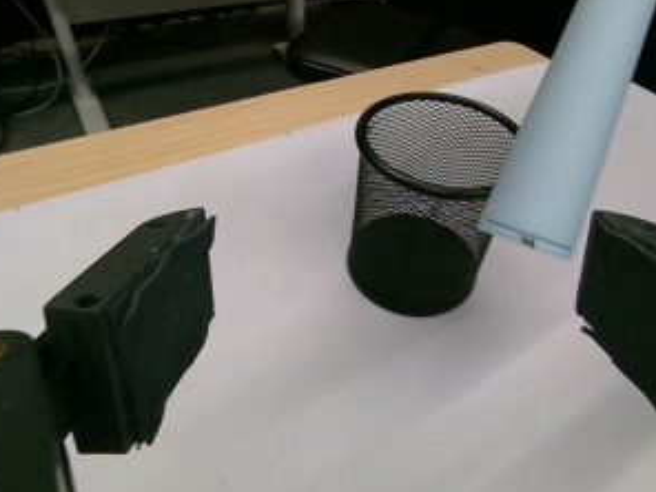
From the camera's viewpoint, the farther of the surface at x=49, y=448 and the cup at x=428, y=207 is the cup at x=428, y=207.
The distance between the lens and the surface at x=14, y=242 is 307 mm.
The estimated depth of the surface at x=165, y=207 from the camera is 338 mm.
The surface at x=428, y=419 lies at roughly 238 mm from the camera.
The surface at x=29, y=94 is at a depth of 1578 mm.
